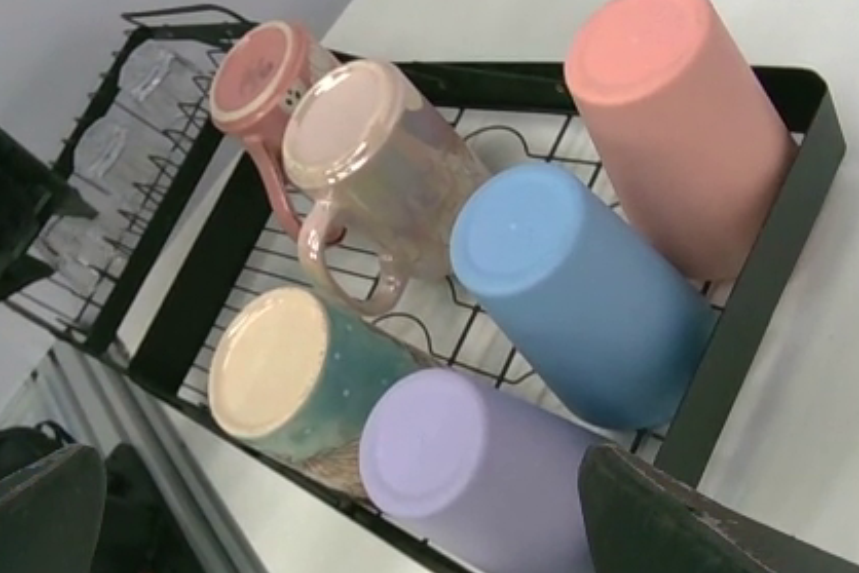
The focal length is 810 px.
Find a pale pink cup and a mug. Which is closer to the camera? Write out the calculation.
Pale pink cup: at (691, 138), depth ≈ 32.2 cm
Mug: at (385, 169), depth ≈ 43.0 cm
Depths: 32.2 < 43.0
Closer: pale pink cup
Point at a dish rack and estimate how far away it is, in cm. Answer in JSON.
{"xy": [512, 107], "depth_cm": 52.8}
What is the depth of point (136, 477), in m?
0.652
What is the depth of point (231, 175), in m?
0.627
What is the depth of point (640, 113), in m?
0.315
